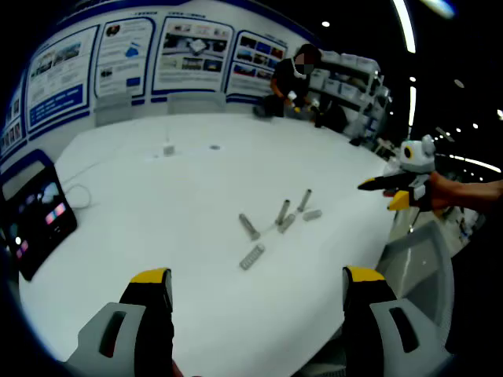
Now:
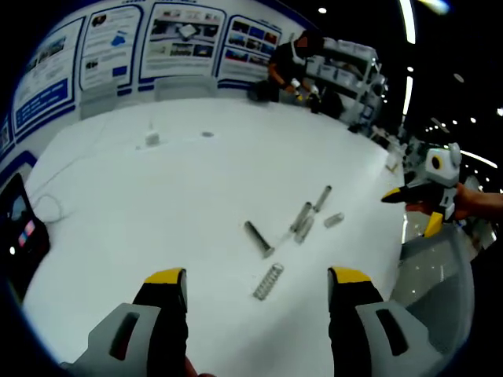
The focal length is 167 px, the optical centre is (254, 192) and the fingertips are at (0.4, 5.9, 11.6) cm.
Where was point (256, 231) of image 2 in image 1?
[247, 220]
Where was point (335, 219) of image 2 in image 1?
[314, 214]
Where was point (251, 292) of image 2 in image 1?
[237, 264]
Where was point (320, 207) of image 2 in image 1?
[304, 207]
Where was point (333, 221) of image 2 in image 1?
[312, 215]
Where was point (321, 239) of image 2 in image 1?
[300, 230]
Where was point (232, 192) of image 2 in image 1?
[232, 192]
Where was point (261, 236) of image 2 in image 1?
[250, 224]
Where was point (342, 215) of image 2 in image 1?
[320, 212]
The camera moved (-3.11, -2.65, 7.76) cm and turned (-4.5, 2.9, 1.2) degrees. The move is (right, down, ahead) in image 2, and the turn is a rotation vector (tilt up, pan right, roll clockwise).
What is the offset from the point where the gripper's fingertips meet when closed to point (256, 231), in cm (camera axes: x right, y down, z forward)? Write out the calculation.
Match in image 1: (247, 220)
Lens distortion: small
With the camera's turn undone = (247, 220) rotated by (4.5, -2.9, -1.2) degrees = (239, 207)
Parallax in y = 207 − 231 = -24 px
Pixels from centre = 207 − 192 = 15 px
Depth = (focal length × move down − pixels from centre × move ahead) / parallax = (167 × (-2.65) − 15 × 7.76) / (-24) = (-442.55 − 116.4) / (-24) = -558.95 / (-24) = 23.3 cm
Right of the camera = (x − centre x) × depth / focal length = (256 − 254) × 23.3 / 167 = 0.3 cm
Down from the camera = (y − centre y) × depth / focal length = (231 − 192) × 23.3 / 167 = 5.4 cm
Offset = (right, down, depth) − fingertips = (0.3, 5.4, 23.3) − (0.4, 5.9, 11.6) = (-0.1, -0.5, 11.7) cm
Between the fingers? no
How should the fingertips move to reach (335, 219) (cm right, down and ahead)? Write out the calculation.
Match in image 1: (314, 214)
Lens distortion: too large to triangulate
Depth ≈ 28.9 cm
Right of the camera ≈ 15.5 cm
Down from the camera ≈ 5.1 cm
Offset = (right, down, depth) − fingertips = (15.5, 5.1, 28.9) − (0.4, 5.9, 11.6) = (15.1, -0.8, 17.3) cm
Between the fingers? no
